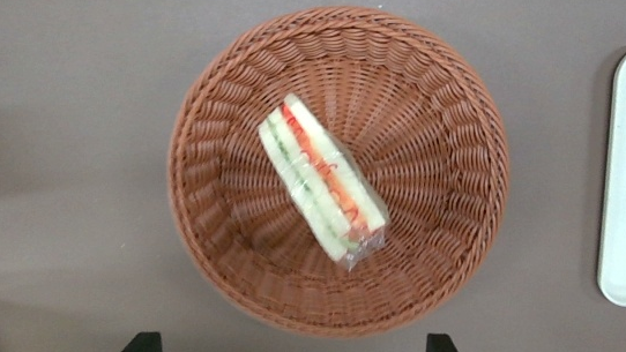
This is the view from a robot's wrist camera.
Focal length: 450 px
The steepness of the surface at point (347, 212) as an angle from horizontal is 43 deg.
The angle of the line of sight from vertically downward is 13 deg.
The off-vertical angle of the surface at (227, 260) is 29 deg.
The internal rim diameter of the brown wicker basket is 10.8 inches.
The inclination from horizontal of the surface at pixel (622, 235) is 0 deg.
